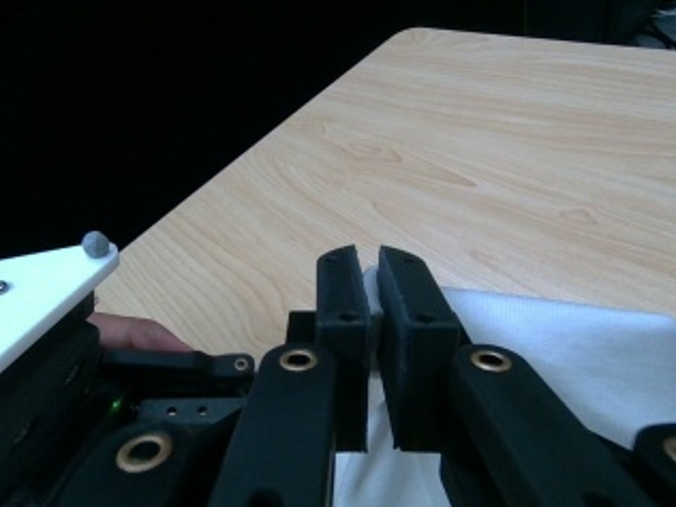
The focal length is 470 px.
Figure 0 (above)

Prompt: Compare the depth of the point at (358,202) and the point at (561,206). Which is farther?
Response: the point at (358,202)

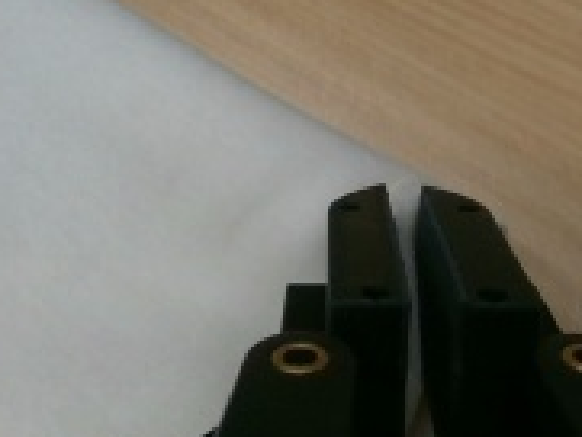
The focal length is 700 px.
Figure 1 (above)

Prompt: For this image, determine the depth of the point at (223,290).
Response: approx. 3.8 inches

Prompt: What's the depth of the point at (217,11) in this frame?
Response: approx. 6.0 inches

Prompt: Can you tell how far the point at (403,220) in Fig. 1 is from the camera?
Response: approx. 3.9 inches

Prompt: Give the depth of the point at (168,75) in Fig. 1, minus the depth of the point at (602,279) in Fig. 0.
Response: -5.2 inches

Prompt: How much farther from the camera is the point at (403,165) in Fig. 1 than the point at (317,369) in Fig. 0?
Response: 2.1 inches

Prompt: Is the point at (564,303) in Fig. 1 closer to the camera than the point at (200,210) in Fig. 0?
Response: yes

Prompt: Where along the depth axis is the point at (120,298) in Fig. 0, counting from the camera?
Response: approx. 15.0 inches

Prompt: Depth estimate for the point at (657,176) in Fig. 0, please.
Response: approx. 11.7 inches

